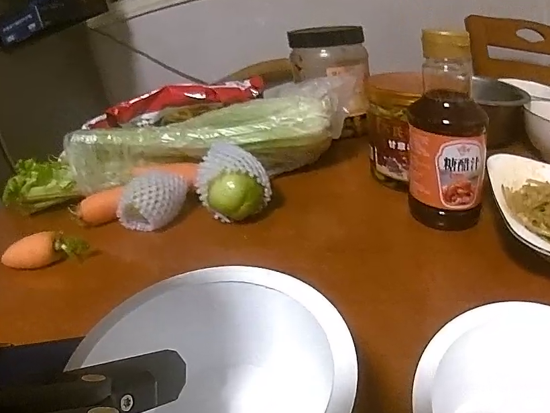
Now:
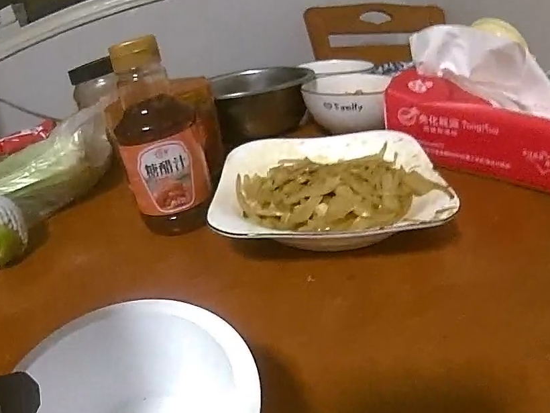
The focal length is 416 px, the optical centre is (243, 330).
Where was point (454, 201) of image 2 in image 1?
out of view
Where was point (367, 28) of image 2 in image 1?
[522, 45]
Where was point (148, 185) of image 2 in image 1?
[441, 177]
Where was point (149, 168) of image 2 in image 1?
[448, 161]
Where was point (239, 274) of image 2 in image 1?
[524, 285]
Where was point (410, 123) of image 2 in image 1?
out of view
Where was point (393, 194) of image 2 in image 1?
out of view
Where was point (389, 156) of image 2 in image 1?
out of view
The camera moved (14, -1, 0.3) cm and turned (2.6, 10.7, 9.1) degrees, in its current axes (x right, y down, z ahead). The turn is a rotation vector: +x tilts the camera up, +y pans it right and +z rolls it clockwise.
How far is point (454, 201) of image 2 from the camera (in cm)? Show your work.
In image 1: out of view, so can't triangulate
Depth ~ 22.0 cm
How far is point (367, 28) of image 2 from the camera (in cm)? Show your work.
In image 1: (522, 45)
Lens distortion: too large to triangulate
Depth ~ 87.6 cm
